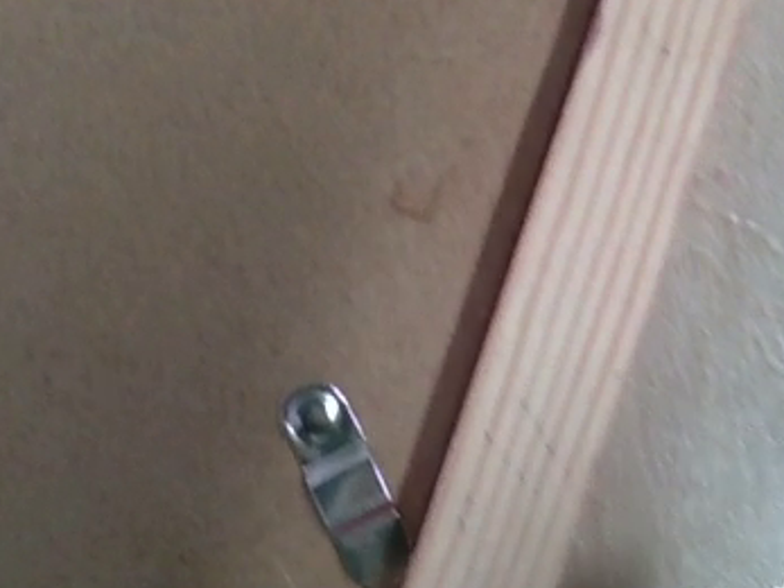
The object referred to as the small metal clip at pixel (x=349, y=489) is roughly 2.4 centimetres long.
